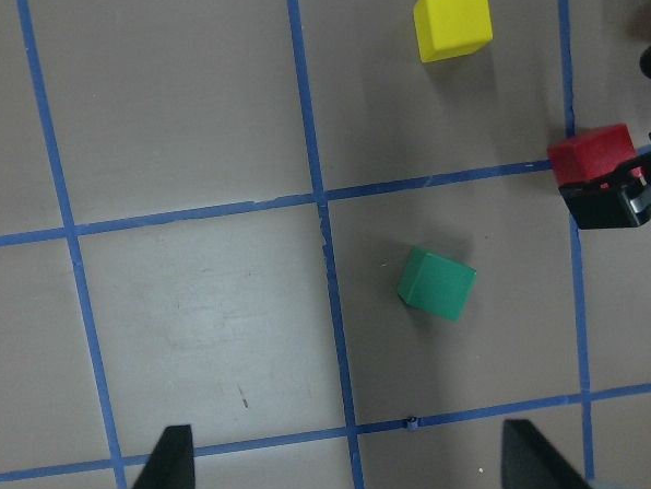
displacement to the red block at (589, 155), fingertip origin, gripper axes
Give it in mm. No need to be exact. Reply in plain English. It's 228 millimetres to the right, 107 millimetres up and 286 millimetres forward.
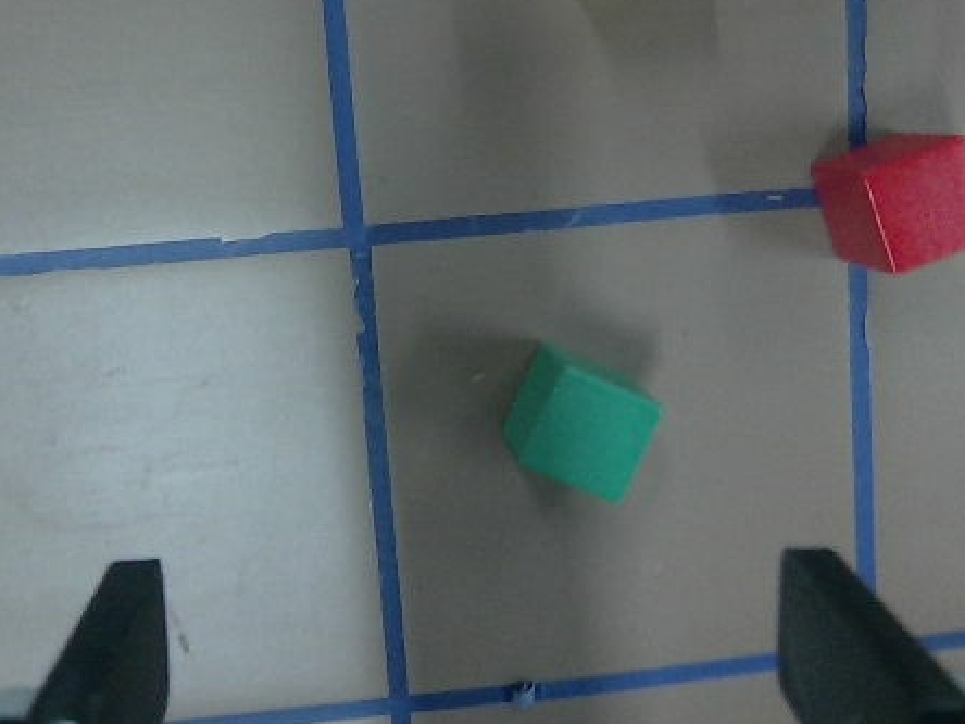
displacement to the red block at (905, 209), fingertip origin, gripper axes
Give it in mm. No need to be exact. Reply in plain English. It's 209 millimetres to the right, 28 millimetres up and 281 millimetres forward.
